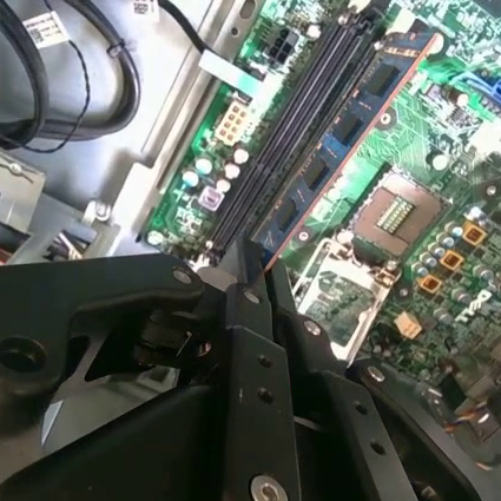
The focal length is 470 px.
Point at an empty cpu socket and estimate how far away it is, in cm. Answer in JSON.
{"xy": [391, 212], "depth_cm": 26.2}
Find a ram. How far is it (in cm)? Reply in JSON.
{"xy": [350, 136], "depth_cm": 14.4}
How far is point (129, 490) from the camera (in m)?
0.06
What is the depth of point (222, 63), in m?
0.21
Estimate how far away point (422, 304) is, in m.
0.29
